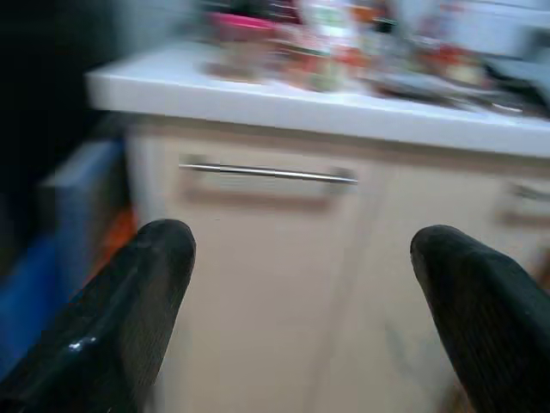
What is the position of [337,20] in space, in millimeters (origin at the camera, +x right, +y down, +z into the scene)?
(85, -261, 486)

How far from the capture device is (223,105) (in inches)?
15.27

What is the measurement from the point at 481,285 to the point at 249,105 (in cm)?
35.4

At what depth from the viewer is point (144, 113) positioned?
1.267 feet

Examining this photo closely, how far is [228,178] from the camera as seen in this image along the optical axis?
1.439ft

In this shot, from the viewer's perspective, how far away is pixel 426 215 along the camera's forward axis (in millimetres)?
505

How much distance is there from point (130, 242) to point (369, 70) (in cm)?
47.2

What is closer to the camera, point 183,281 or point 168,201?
point 183,281

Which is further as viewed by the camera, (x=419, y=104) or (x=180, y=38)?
(x=180, y=38)

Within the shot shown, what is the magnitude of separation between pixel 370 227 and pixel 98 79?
38.9 cm

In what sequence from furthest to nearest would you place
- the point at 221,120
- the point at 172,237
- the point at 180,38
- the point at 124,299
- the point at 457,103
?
the point at 180,38
the point at 457,103
the point at 221,120
the point at 172,237
the point at 124,299

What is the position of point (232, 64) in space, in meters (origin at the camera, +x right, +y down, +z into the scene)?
(-0.051, -0.166, 0.406)

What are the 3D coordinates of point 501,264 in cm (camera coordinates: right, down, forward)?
(4.7, 1.2, 7.3)

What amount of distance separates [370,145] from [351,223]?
11.7cm

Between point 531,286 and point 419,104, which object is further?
point 419,104

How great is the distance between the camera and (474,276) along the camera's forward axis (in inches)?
2.87

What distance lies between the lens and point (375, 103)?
0.424 m

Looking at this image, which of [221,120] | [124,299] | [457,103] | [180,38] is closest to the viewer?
[124,299]

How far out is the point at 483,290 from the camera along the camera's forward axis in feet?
0.228

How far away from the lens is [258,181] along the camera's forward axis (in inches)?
17.51

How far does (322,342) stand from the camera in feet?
2.086
